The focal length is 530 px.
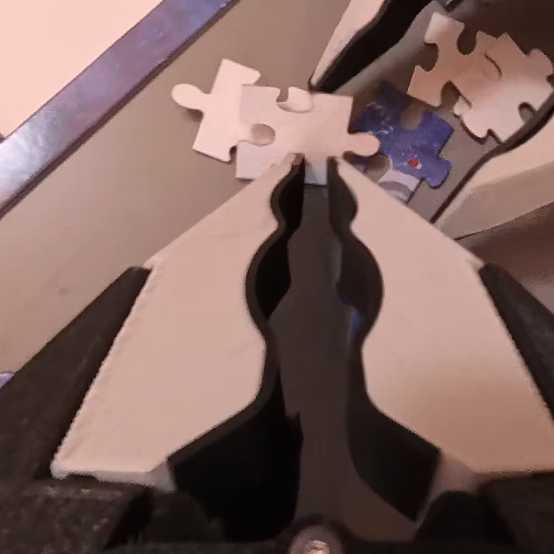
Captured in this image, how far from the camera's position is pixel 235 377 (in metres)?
0.078

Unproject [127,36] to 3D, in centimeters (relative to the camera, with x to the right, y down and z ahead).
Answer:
(-4.3, -7.2, 15.4)

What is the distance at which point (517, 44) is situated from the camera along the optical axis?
0.536ft

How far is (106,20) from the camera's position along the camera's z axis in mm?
154

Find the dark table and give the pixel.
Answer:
(115, 266)

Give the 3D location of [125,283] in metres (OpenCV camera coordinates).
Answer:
(-0.025, 0.000, 0.095)

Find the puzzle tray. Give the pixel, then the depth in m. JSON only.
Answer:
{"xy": [101, 60], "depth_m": 0.153}

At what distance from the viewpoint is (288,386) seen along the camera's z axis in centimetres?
15.5

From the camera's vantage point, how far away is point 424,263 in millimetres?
95

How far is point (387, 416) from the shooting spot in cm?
7.1

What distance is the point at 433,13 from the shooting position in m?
0.161

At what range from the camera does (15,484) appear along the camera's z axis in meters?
0.068
